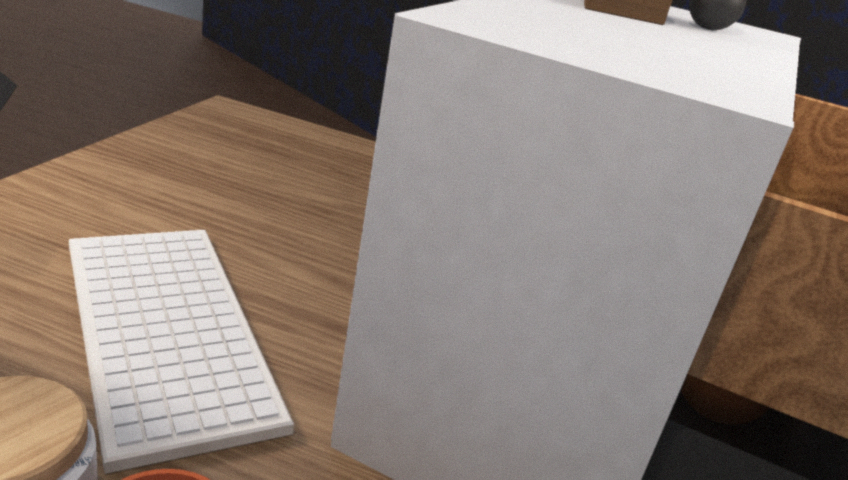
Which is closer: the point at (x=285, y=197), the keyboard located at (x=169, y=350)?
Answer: The keyboard located at (x=169, y=350).
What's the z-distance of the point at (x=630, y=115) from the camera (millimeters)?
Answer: Approximately 359 mm.
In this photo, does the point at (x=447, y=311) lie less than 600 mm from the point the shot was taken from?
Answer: Yep.
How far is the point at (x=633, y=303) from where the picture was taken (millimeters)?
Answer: Approximately 394 mm.
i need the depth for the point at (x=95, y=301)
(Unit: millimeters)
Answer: Approximately 619 mm.
